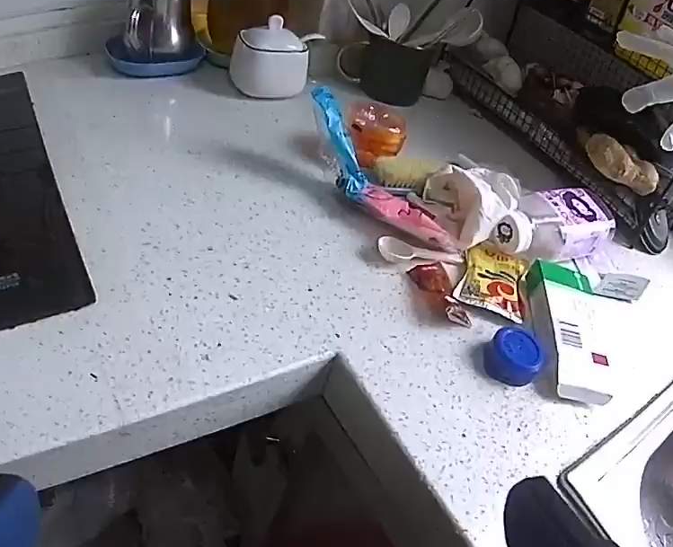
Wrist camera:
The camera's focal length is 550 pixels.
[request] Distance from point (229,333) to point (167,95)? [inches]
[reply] 14.6
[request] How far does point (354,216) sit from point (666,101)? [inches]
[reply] 14.4
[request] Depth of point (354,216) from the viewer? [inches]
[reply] 19.7
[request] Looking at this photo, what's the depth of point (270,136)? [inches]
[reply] 22.8
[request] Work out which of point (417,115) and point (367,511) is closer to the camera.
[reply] point (367,511)
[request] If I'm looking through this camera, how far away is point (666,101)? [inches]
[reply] 19.5
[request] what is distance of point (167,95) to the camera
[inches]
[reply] 23.9
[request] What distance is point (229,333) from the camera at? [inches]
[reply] 14.4
